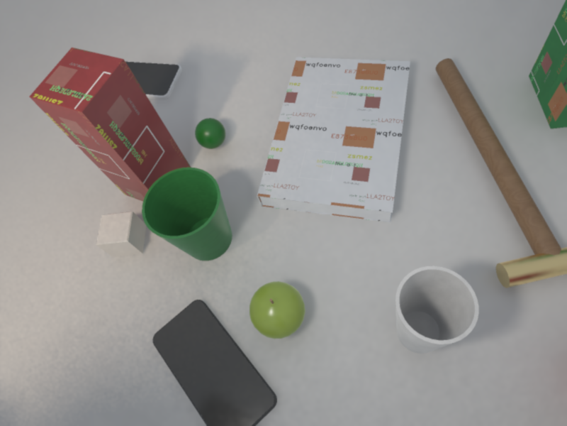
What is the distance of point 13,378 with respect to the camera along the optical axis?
1.566ft

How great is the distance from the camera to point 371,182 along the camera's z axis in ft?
1.619

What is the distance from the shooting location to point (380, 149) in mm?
514

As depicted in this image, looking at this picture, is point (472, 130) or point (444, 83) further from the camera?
point (444, 83)

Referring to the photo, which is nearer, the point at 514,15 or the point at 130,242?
the point at 130,242

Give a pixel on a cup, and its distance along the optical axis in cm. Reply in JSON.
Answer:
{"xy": [434, 309], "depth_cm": 41.8}

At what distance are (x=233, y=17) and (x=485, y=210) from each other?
1.733ft

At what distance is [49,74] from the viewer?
0.416 meters

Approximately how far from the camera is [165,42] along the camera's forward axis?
718 mm

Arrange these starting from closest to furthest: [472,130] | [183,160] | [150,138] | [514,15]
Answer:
[150,138], [472,130], [183,160], [514,15]

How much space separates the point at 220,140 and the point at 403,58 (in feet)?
0.989

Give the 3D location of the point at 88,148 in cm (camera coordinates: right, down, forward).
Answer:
(-22.1, -7.4, 46.5)

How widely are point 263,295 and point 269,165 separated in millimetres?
180

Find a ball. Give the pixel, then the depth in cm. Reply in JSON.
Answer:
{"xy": [210, 133], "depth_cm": 55.6}

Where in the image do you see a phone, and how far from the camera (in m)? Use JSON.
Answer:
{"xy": [213, 369], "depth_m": 0.439}

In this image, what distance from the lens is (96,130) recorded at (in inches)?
16.09

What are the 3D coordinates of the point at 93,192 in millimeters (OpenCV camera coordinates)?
(-272, -29, 587)

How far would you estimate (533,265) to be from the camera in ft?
1.380

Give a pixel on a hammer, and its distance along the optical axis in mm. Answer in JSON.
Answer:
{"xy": [509, 187], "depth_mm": 468}

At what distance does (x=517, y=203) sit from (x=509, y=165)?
48 millimetres

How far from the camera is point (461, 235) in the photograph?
47.5 cm
